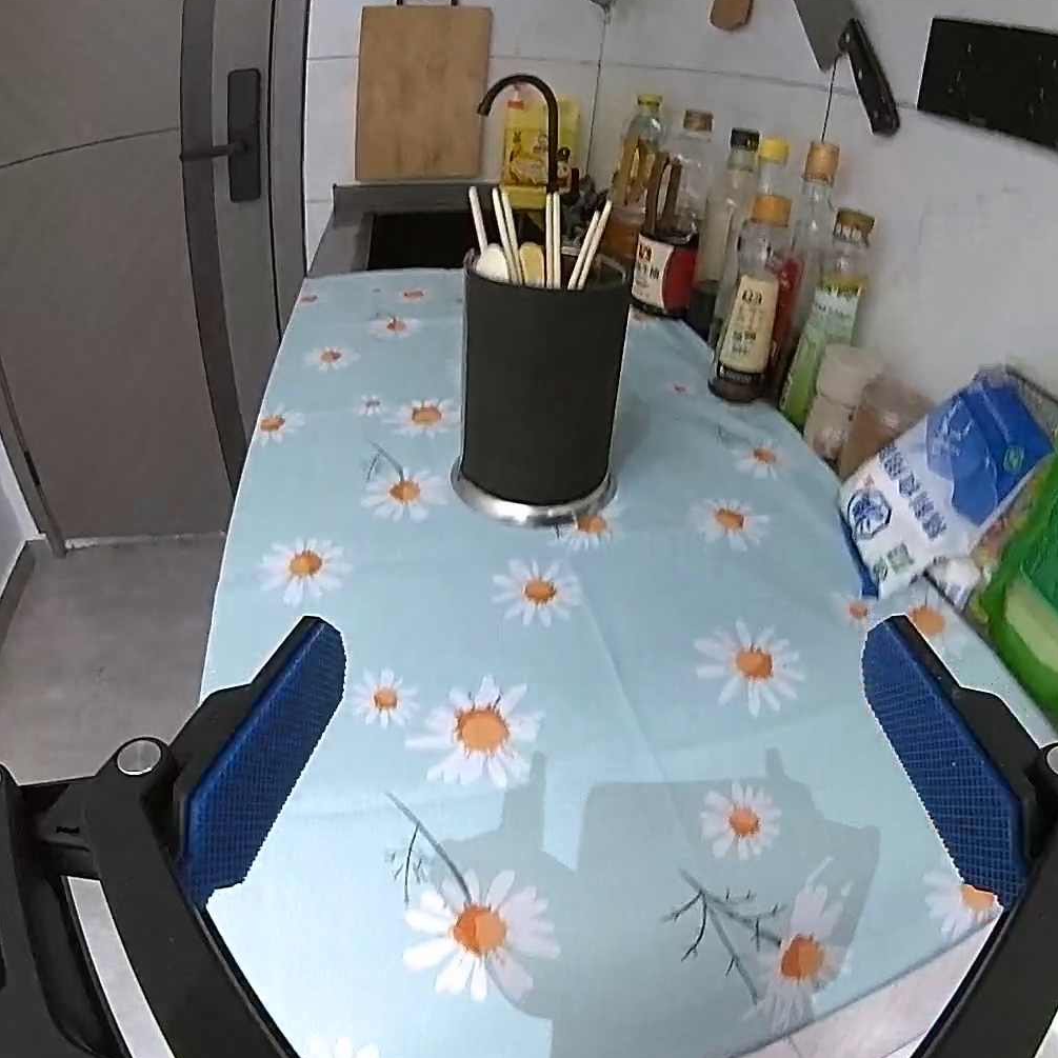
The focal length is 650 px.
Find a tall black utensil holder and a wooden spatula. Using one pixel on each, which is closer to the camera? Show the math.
Tall black utensil holder: at (543, 355), depth ~ 38.0 cm
Wooden spatula: at (731, 8), depth ~ 68.9 cm
Comparison: 38.0 < 68.9
Closer to the camera: tall black utensil holder
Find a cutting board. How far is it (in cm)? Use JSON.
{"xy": [421, 56], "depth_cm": 106.7}
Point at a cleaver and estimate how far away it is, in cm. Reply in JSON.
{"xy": [830, 22], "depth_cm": 52.6}
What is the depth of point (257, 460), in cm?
45.5
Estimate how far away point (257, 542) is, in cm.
38.0
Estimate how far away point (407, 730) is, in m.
0.289
